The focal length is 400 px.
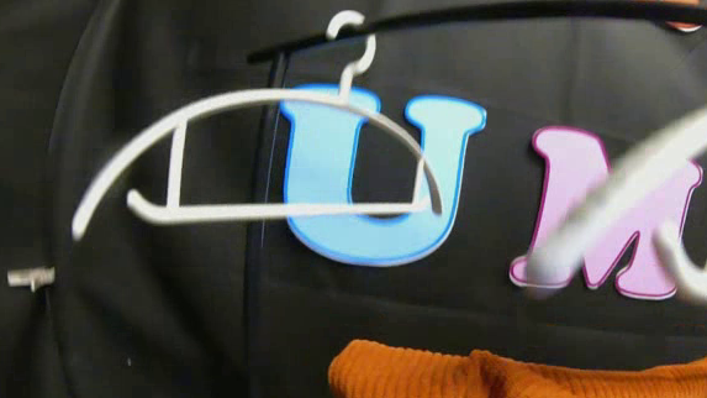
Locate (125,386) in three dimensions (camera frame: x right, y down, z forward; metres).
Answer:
(-0.537, 0.447, 0.688)

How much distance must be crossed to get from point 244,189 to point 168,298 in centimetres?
28.3

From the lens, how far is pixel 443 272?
601mm

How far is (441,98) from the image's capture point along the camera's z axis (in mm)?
601

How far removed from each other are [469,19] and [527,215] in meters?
0.432

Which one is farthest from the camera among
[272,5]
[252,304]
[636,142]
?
[272,5]

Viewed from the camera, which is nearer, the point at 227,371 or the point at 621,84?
the point at 621,84

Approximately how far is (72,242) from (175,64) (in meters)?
0.474

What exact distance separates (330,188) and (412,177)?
131 mm

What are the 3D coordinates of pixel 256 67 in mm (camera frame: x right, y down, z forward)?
(-178, -266, 655)

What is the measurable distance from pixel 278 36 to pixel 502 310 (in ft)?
2.185

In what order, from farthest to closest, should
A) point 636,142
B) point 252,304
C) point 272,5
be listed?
point 272,5 → point 636,142 → point 252,304

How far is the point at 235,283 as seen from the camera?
65.4cm

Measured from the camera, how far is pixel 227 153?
2.172 ft

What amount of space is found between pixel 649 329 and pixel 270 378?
725mm

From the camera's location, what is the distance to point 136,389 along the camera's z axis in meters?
0.686

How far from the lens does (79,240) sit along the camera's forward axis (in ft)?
2.319

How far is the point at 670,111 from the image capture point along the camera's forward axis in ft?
1.783

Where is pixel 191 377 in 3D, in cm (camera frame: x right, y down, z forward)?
(-33.9, 38.8, 67.0)

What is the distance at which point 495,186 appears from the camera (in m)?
0.592

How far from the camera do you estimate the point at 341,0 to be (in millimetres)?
636

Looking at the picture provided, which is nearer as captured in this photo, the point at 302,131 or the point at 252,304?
the point at 252,304
